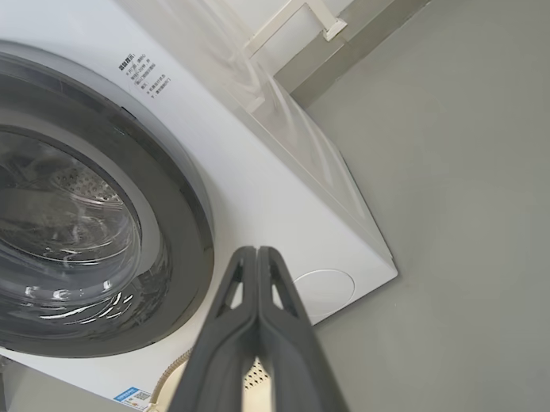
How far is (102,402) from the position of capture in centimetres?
94.8

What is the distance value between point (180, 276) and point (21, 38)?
301mm

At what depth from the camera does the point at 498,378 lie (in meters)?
0.423

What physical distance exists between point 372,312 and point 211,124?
36.6 cm

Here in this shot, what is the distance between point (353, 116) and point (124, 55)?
68.9 cm

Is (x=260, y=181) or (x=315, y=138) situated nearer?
(x=260, y=181)

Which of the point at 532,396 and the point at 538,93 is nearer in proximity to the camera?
the point at 532,396

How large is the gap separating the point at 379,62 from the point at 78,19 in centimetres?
85.5

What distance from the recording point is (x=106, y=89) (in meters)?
0.361

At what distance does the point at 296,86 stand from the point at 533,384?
33.75 inches

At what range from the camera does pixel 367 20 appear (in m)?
1.042

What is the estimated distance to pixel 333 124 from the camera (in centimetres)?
100.1

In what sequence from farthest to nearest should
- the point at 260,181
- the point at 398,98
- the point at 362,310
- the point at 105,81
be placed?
the point at 398,98 → the point at 362,310 → the point at 260,181 → the point at 105,81

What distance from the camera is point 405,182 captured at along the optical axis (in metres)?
0.694

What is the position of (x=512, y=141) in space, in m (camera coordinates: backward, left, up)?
(-0.592, -0.351, 0.096)

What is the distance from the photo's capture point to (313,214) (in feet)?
1.606

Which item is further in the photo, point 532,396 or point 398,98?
point 398,98

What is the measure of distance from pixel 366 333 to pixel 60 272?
1.467 feet

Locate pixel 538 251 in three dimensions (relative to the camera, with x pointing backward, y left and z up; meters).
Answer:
(-0.472, -0.308, -0.053)

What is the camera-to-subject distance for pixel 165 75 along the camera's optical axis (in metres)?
0.372

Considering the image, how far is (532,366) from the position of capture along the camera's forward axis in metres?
0.409

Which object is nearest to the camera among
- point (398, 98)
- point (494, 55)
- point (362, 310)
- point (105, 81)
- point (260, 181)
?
point (105, 81)

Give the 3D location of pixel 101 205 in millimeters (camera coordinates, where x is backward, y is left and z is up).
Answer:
(-466, 212, 0)
